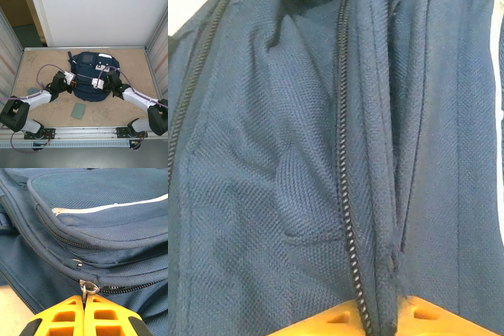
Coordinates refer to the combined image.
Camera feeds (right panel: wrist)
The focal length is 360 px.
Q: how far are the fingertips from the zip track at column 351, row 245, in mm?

About 23 mm

